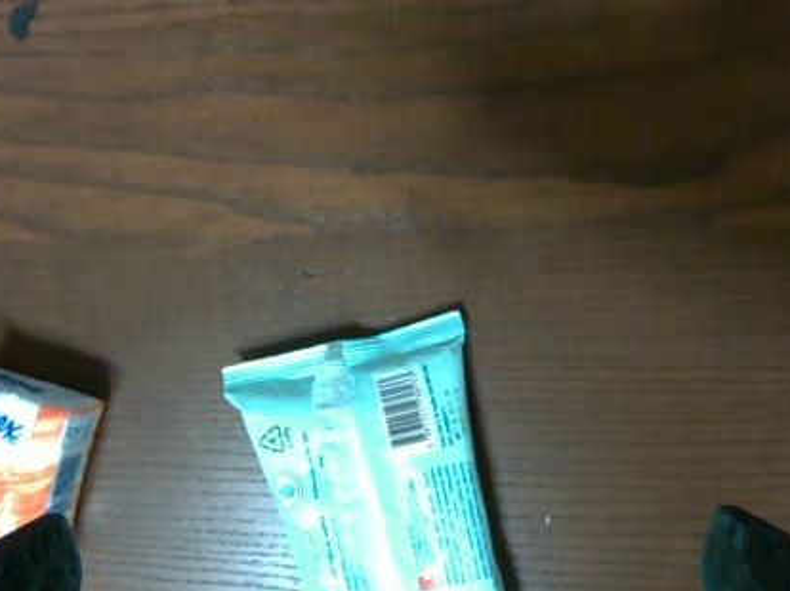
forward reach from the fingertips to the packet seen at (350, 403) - 10.7 centimeters
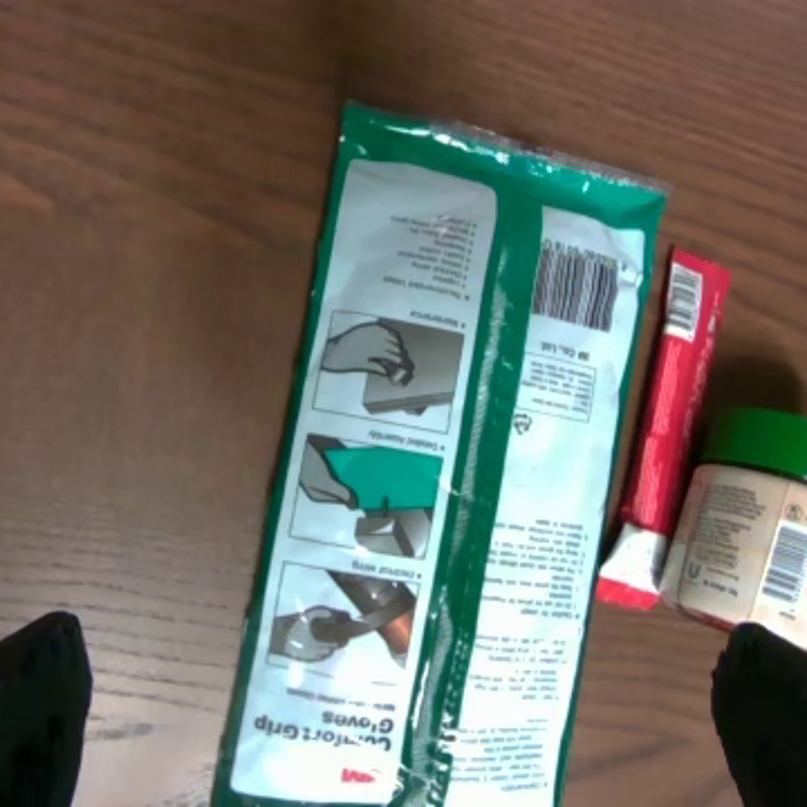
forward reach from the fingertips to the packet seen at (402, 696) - 12.4 centimeters
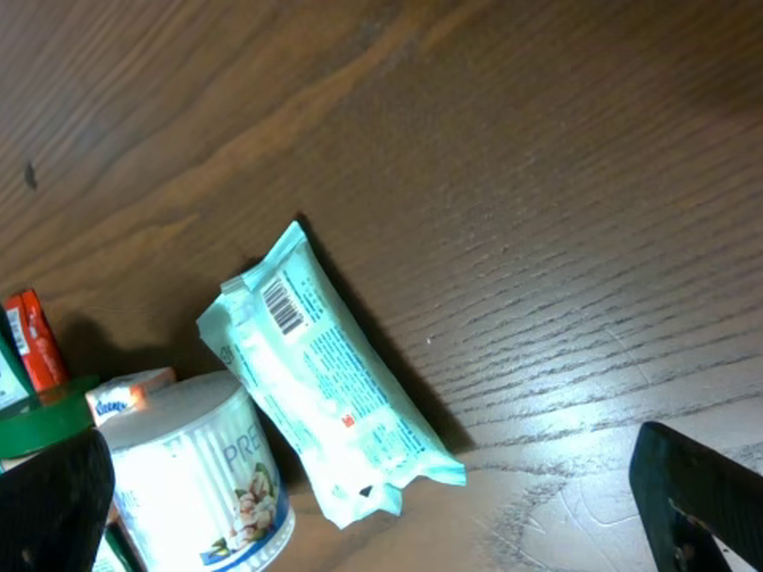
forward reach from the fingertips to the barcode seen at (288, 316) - 13.2 centimeters
